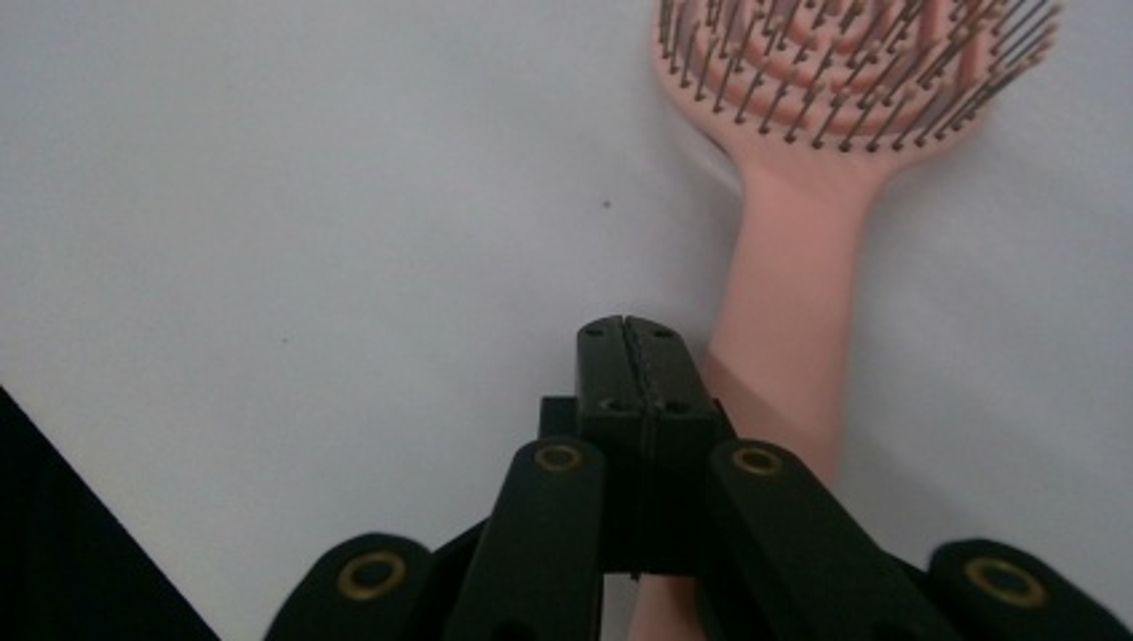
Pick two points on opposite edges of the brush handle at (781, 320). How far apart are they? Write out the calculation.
Actual span ≈ 2.1 cm
Endpoints: (720, 310), (847, 331)
Span in the image = √((847 - 720)² + (331 - 310)²) = 129 px
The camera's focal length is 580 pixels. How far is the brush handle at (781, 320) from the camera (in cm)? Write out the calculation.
Depth = focal length · actual span / span in the image = 580 · 2.1 / 129 = 9.4 cm
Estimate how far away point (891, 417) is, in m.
0.111
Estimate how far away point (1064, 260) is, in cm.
11.3
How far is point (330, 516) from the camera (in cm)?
12.0
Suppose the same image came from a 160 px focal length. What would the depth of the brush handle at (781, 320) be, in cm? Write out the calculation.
Depth = focal length · actual span / span in the image = 160 · 2.1 / 129 = 2.6 cm
